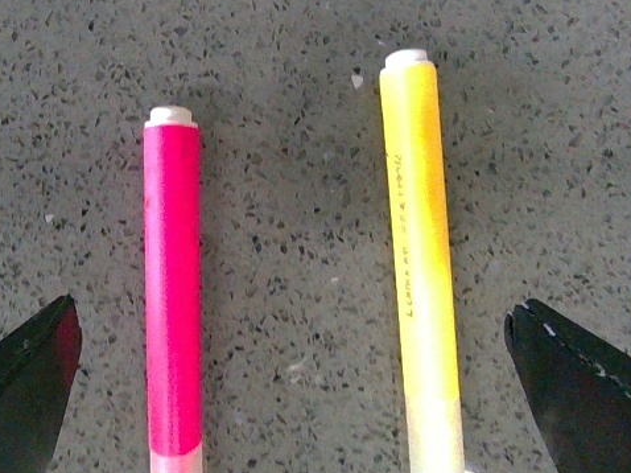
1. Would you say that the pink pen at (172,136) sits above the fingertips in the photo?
Yes
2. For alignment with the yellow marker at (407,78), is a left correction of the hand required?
No
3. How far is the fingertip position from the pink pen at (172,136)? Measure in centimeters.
6.2 centimeters
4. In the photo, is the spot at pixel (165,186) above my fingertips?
Yes
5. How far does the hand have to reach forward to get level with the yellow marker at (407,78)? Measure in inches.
2.4 inches
